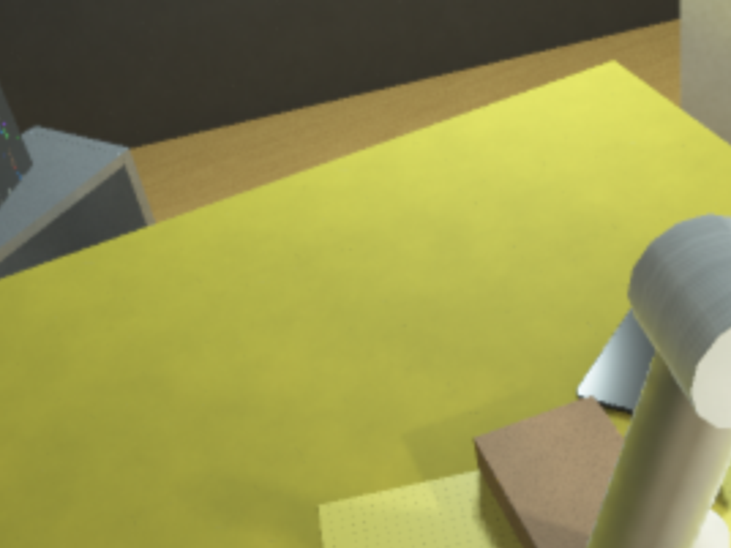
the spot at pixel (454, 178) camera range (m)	1.59
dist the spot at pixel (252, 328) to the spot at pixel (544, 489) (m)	0.46
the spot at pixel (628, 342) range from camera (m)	1.26
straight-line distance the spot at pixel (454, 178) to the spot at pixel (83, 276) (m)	0.48
